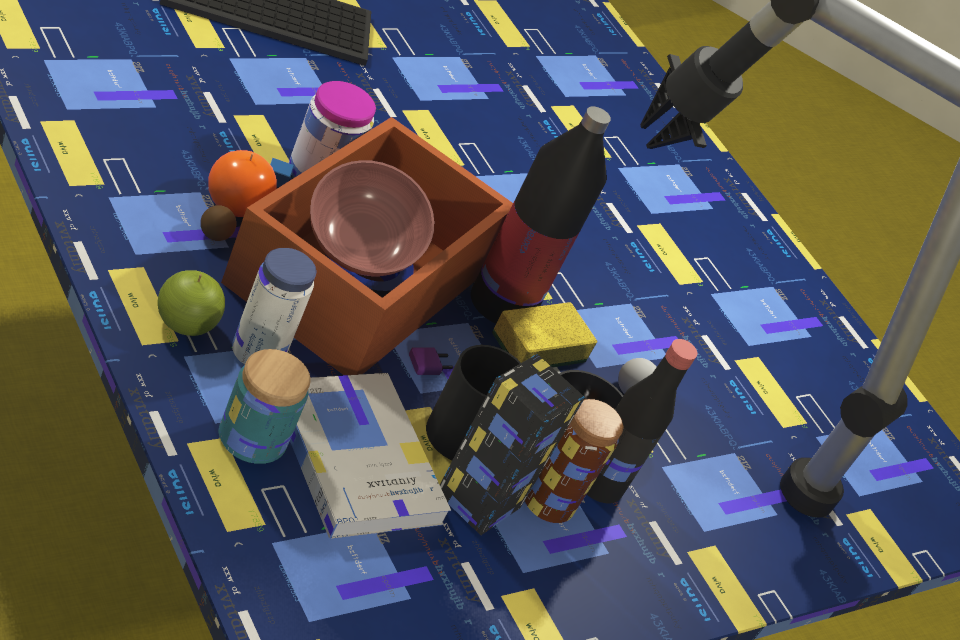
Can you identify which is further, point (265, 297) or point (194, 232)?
point (194, 232)

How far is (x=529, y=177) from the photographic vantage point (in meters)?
1.895

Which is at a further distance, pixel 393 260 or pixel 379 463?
pixel 393 260

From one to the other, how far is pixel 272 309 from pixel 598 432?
37.6cm

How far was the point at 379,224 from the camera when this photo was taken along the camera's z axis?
189.1 cm

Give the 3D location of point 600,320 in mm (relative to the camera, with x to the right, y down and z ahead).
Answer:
(157, 1, 2084)

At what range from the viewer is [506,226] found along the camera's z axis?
1.943 metres

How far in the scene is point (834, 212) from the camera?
385.1 centimetres

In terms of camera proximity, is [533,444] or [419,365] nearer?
[533,444]

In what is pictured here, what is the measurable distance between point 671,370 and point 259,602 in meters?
0.502

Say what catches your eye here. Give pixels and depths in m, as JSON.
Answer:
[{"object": "ball", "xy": [218, 223], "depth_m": 1.901}, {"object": "bowl", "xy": [371, 218], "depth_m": 1.892}]

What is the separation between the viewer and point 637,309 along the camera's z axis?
6.984ft

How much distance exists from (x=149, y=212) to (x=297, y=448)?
0.388m

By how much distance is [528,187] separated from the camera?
1895 millimetres

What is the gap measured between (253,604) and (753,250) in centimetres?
104.5

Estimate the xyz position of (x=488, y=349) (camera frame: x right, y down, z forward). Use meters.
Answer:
(0.010, 0.033, 1.803)

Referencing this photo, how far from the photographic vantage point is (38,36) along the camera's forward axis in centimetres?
208.8

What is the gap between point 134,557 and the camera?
243.3cm
